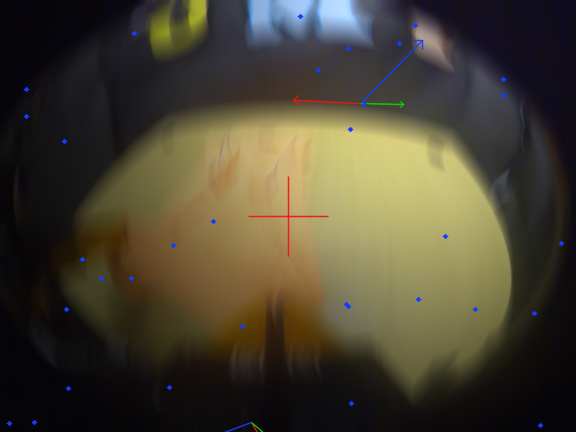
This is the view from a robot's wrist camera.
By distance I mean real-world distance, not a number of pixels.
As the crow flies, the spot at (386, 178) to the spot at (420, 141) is 11 inches.
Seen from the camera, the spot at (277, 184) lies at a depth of 12 inches.
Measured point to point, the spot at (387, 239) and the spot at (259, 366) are 9 inches apart.
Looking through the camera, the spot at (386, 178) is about 13 inches away.
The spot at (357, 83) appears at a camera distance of 16 inches.
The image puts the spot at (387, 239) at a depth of 9 inches.
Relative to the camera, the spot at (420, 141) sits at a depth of 17 inches.
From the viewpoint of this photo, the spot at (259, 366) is 2 inches away.
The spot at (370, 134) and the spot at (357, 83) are 7 inches apart.
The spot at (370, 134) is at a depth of 17 inches.
